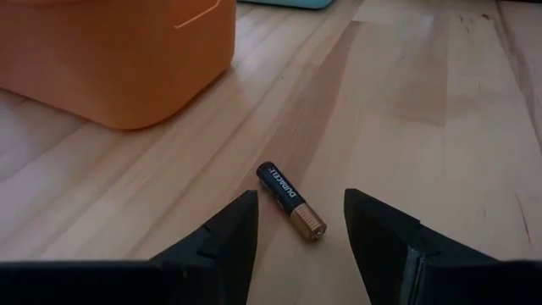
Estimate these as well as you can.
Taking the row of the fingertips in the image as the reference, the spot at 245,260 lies below it.
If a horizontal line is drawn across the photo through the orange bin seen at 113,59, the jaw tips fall below it.
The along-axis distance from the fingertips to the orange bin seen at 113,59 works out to 1.5 in.
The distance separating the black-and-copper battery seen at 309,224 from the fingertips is 0.4 in.
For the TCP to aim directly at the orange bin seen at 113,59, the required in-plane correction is 3.3 in left and 2.1 in up.
